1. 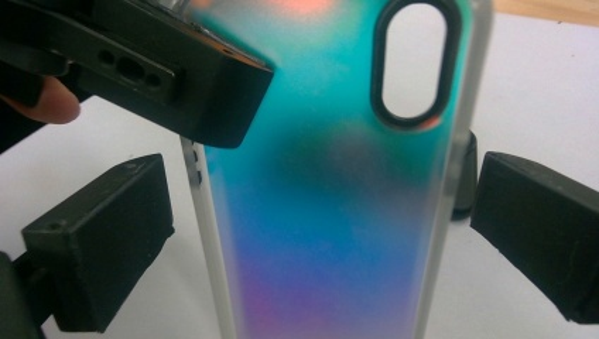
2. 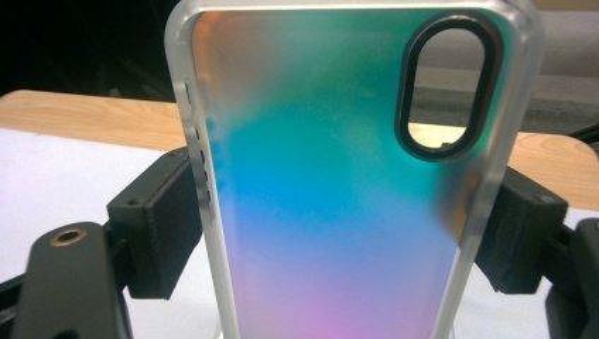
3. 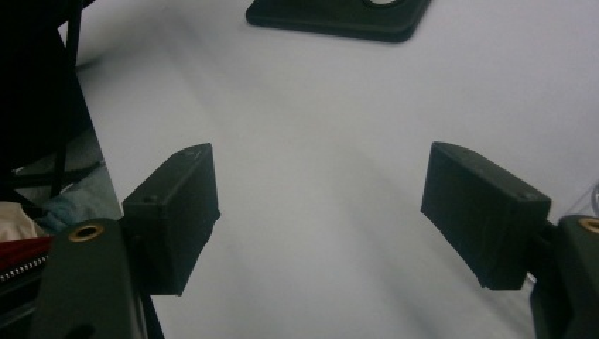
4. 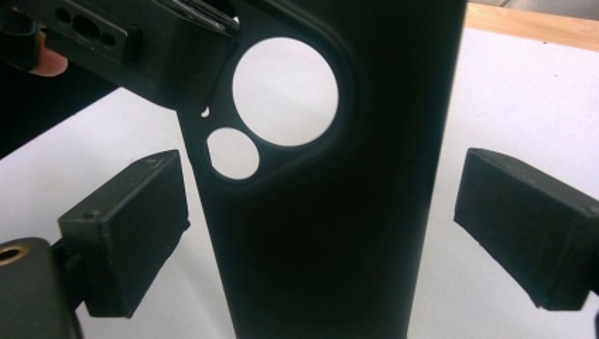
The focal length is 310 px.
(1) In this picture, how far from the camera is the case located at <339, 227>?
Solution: Around 0.099 meters
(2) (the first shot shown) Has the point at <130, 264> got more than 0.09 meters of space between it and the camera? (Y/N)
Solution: N
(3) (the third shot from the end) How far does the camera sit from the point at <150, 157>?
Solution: Around 0.328 meters
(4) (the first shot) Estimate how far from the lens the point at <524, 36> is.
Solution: Around 0.299 meters
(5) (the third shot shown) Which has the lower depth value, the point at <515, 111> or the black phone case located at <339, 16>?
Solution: The point at <515, 111>
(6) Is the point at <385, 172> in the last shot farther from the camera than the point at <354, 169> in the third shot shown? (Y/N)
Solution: N
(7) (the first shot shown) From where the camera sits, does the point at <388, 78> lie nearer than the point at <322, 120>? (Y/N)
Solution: N
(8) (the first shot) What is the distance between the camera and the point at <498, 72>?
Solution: Around 0.276 meters
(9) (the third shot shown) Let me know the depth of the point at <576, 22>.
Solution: Around 0.191 meters
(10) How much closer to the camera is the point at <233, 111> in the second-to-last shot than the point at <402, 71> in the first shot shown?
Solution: 0.056 meters
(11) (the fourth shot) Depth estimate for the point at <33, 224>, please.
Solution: Around 0.289 meters
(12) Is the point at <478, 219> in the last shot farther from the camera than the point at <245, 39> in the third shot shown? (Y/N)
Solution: N
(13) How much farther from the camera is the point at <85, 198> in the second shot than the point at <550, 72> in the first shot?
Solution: 0.040 meters
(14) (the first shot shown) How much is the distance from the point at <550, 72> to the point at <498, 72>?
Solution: Around 0.039 meters
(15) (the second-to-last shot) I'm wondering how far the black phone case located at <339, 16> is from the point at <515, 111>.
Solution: Around 0.149 meters
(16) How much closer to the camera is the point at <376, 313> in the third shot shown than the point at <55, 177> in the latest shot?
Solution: 0.182 meters
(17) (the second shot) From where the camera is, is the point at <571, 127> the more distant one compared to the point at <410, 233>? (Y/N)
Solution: Y
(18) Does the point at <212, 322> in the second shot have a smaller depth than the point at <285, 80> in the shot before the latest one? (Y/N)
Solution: Y
